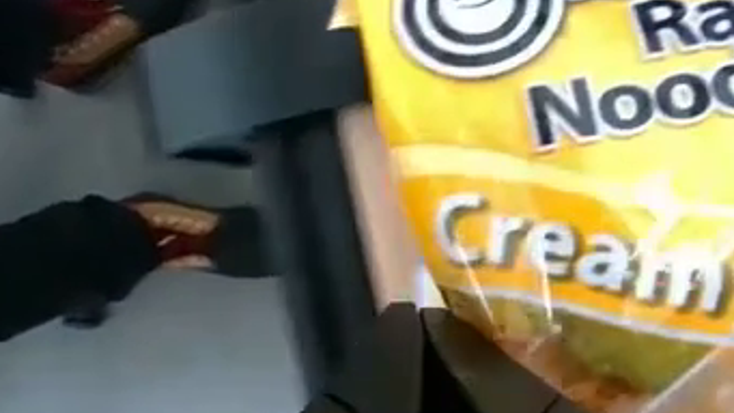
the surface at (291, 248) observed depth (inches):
5.8
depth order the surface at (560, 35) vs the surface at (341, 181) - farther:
surface at (341, 181)
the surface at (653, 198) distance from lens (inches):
3.4
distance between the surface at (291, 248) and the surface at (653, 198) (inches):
3.2
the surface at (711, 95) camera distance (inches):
3.5
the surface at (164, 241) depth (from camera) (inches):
37.3
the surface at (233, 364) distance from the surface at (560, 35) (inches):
37.9
